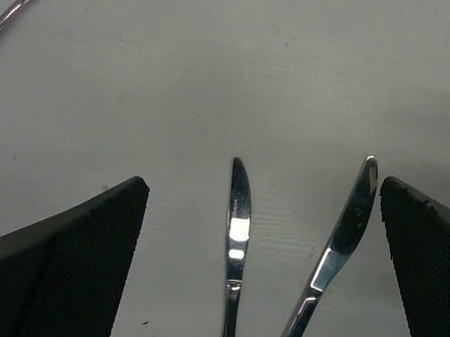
A vertical line starts at the photo's centre and slides sideways. To cross the knife near (346, 237) before reaching a side edge, which way should it slide, right or left? Return JSON. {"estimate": "right"}
Which of right or left would make the claim 'the knife near (346, 237) isn't on the gripper's ___' the truth, judging by the camera view? Return JSON. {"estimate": "left"}
